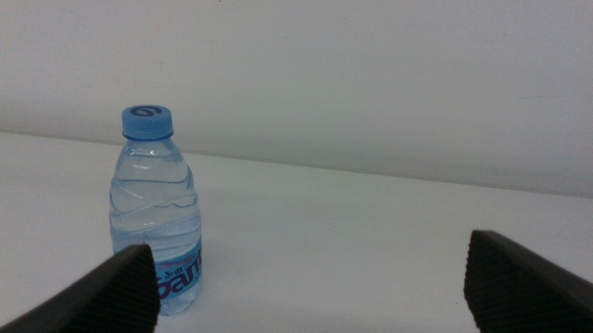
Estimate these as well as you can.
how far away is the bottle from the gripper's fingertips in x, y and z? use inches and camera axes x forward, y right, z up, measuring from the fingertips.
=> (6.8, -4.0, -0.1)
